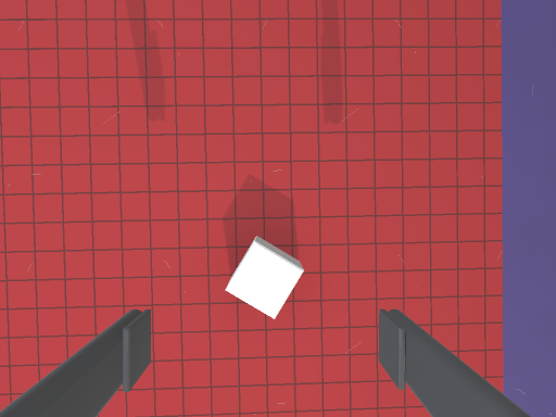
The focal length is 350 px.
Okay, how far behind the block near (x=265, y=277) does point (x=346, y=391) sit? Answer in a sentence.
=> It's 3.6 centimeters deeper.
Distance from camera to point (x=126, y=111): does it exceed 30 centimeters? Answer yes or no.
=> No
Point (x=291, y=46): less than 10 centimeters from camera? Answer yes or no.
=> No
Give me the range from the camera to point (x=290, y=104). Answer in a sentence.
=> I'd say 22.6 centimeters.
